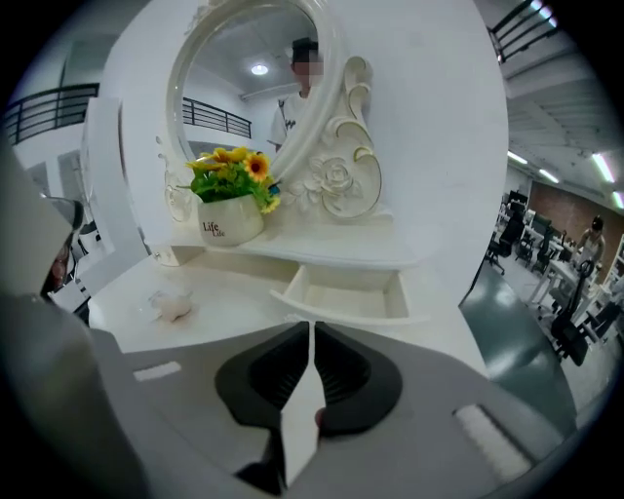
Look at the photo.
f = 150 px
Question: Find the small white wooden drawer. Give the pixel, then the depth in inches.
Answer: x=345, y=295, 9.1in

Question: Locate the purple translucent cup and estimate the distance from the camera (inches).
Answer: Not in frame

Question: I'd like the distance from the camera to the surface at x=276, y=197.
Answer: 9.2in

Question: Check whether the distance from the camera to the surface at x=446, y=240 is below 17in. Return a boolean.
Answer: True

